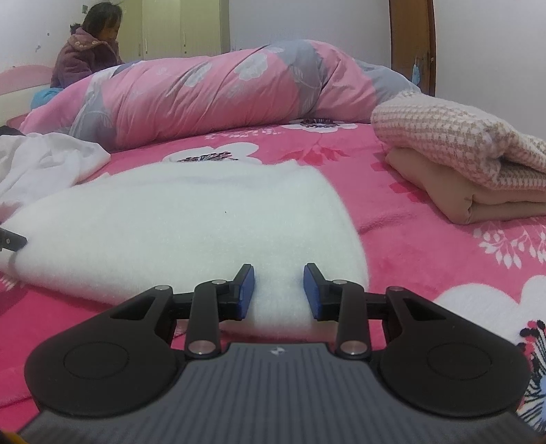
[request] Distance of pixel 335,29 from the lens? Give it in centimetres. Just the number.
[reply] 193.9
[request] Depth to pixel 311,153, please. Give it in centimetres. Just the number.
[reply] 48.2
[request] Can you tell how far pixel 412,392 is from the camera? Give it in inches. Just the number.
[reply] 1.5
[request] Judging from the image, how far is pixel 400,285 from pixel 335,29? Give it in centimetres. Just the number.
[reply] 265.6
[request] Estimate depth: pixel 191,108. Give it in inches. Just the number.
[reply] 23.8
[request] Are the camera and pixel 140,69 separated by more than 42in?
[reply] no
